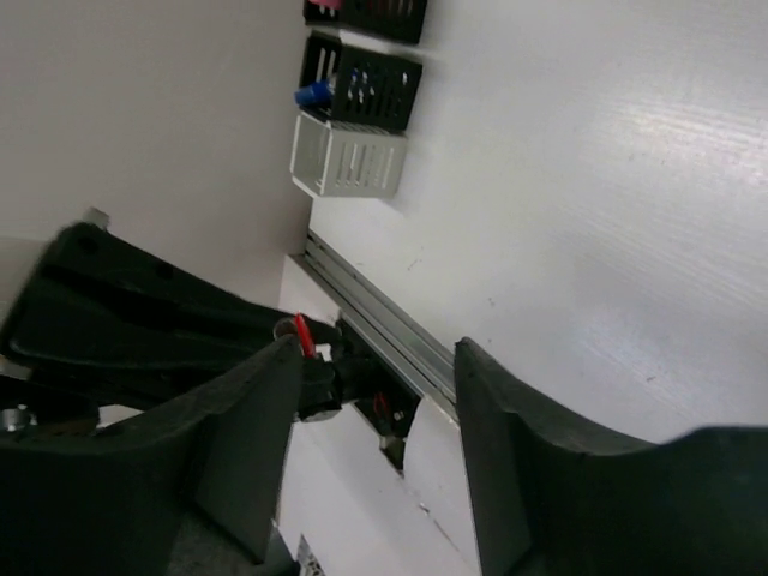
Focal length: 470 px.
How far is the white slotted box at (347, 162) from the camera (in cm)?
56.5
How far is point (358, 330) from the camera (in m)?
0.67
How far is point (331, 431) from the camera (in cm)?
78.2
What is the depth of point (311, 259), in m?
0.81
